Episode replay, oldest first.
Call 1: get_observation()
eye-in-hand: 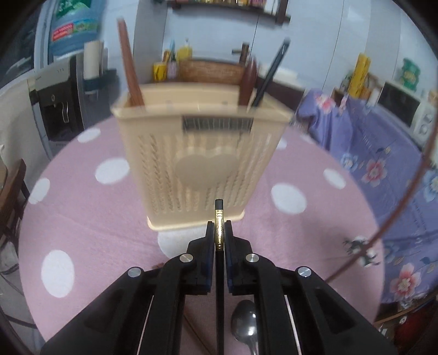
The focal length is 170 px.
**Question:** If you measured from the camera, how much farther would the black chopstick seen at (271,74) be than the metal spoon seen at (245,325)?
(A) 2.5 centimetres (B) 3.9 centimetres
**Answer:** B

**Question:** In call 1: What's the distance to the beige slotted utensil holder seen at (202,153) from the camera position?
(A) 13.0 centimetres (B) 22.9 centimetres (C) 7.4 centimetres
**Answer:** A

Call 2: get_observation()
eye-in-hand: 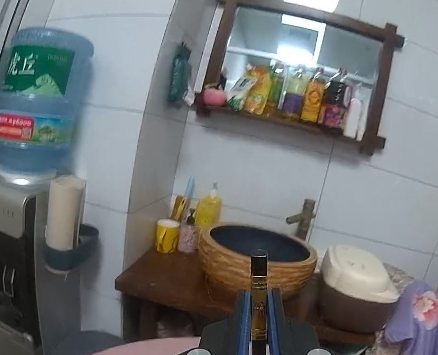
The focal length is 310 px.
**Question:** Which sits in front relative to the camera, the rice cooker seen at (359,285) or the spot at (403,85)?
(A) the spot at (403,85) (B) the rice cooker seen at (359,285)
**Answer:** B

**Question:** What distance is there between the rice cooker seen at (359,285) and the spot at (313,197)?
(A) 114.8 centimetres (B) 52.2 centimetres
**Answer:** B

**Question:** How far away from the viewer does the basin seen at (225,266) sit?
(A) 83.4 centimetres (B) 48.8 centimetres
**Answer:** A

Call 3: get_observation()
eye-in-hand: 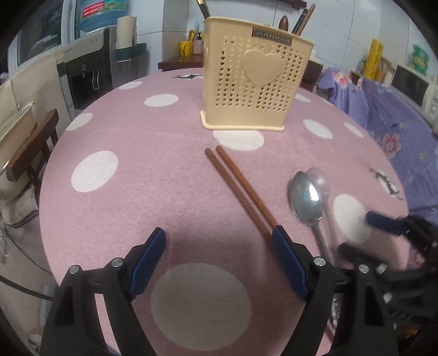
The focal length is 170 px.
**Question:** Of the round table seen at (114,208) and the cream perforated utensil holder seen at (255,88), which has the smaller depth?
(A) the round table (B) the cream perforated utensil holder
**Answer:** A

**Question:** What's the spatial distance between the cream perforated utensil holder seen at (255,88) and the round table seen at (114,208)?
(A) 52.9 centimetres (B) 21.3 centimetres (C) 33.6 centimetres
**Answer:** B

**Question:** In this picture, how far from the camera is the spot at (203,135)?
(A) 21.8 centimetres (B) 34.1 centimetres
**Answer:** A

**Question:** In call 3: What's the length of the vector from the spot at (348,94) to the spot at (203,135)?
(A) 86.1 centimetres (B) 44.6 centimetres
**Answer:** A

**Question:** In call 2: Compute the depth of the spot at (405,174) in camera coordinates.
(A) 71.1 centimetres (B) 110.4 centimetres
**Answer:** B

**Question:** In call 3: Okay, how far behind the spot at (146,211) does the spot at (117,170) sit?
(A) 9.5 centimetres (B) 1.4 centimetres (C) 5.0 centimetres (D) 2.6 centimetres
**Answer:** D

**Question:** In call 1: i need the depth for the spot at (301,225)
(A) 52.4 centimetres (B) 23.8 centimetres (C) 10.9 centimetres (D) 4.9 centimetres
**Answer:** B

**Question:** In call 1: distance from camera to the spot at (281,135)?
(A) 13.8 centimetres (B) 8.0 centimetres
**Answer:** A

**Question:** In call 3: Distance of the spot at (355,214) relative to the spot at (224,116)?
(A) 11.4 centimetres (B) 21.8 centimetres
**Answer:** B

